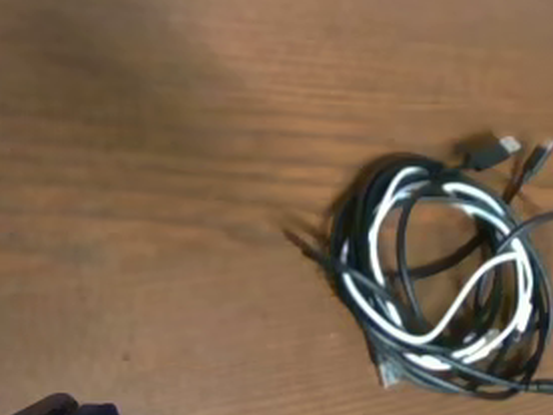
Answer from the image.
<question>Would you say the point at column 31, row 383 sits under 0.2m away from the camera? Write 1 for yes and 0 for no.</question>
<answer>0</answer>
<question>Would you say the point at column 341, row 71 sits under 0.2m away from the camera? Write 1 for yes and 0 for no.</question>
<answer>0</answer>
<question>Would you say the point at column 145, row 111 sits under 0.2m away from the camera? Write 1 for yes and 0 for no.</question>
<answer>0</answer>
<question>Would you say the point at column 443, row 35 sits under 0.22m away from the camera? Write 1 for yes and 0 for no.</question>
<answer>0</answer>
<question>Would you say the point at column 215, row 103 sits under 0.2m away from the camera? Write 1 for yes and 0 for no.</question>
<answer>0</answer>
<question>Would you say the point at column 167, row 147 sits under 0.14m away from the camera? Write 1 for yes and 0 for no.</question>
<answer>0</answer>
